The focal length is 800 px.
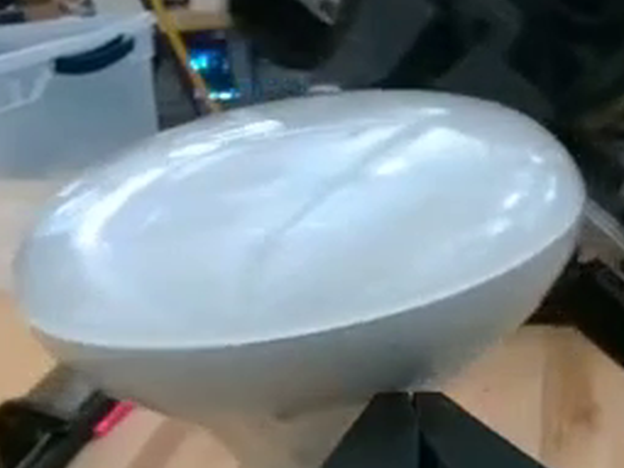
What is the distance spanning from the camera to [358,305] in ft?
0.338

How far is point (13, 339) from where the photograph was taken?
789 millimetres

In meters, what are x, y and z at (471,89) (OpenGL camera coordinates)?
(0.049, 0.043, -0.242)

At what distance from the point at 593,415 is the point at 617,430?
0.076 feet

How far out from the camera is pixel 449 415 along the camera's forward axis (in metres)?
0.091

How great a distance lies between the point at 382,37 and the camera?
0.806 feet

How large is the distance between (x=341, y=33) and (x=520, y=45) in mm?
58

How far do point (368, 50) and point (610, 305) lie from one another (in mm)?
106

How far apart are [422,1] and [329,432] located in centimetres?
16.9

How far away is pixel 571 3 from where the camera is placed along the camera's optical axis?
23.1 centimetres

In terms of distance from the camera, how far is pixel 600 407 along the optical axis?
0.569m

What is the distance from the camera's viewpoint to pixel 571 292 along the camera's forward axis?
0.242m

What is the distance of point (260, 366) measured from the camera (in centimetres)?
10.3

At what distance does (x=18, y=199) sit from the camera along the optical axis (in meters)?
0.838

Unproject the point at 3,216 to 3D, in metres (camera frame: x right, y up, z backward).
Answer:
(-0.326, 0.017, -0.858)

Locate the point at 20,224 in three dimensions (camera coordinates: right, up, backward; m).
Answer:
(-0.307, 0.009, -0.854)
